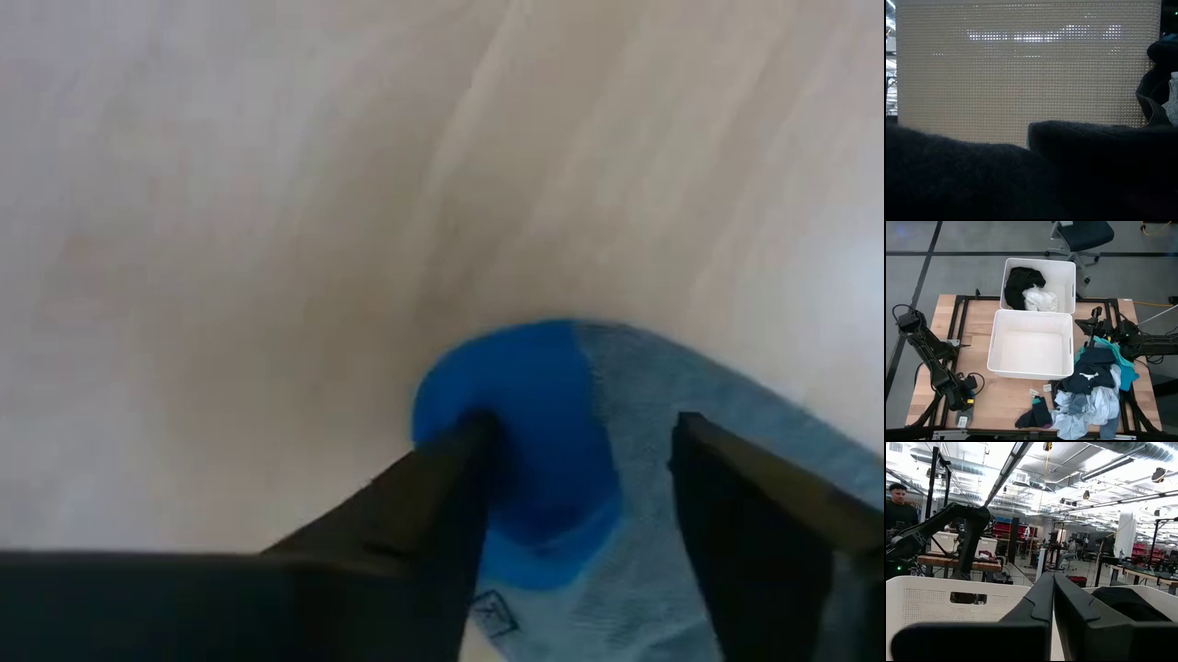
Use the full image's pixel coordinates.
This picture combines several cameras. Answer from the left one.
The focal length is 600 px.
Q1. What depth does the camera see the grey sock at 650,458 at? I need it in cm.
A1. about 11.7 cm

Q2. Depth estimate for the spot at 652,293, please. I need it in cm.
A2. about 11.7 cm

Q3. How far does the spot at 510,177 lie from the point of view of this shot? I need it in cm.
A3. about 11.0 cm

Q4. Between the spot at 652,293 and the grey sock at 650,458, what's the distance? I need it in cm.
A4. about 3.4 cm

